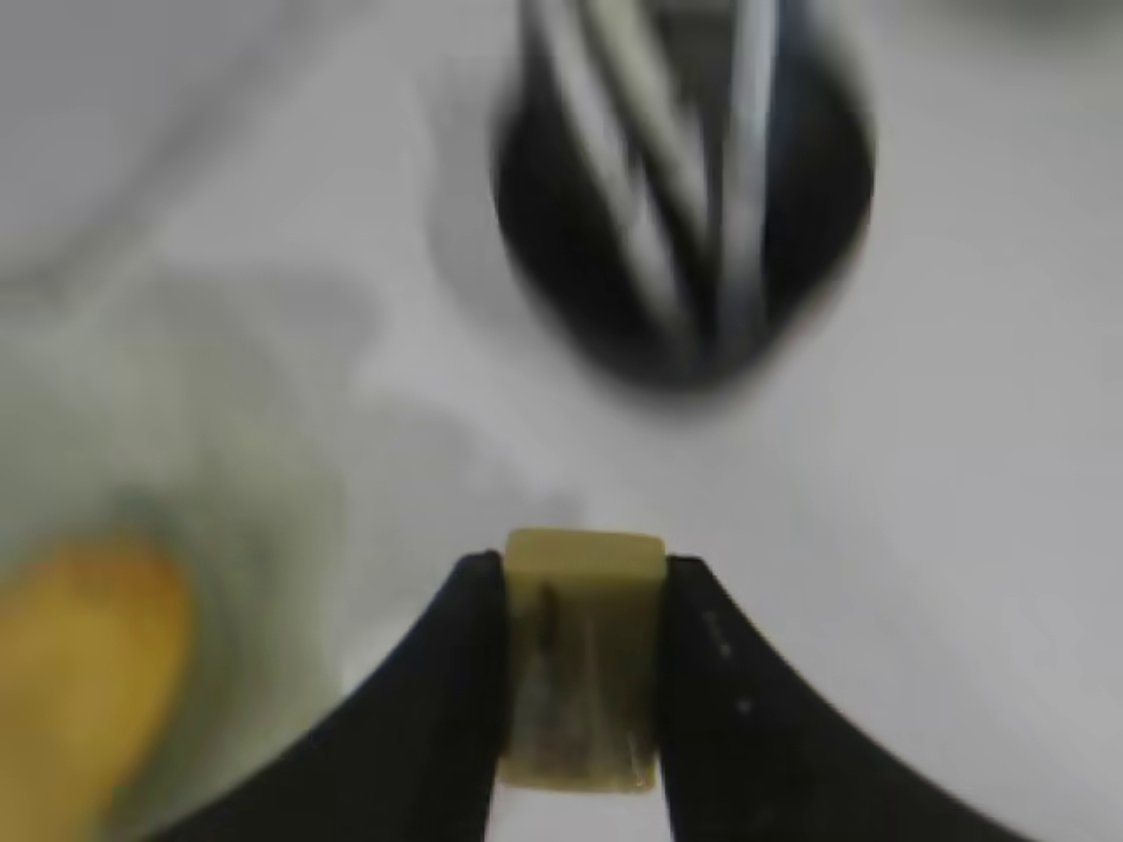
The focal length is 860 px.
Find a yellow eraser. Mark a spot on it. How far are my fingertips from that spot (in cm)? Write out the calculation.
Where the fingertips would meet: at (578, 616), depth ≈ 12.0 cm
Yellow eraser: at (583, 588), depth ≈ 10.7 cm
Forward = object depth − fingertip depth = 10.7 − 12.0 = -1.3 cm
Right of the fingertips ≈ 0.0 cm
Down from the fingertips ≈ -0.7 cm
Total distance = √(forward² + right² + down²) = √((-1.3)² + 0.0² + (-0.7)²) = 1.5 cm
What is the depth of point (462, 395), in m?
0.30
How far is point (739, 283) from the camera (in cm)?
21.2
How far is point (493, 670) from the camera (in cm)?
10.0
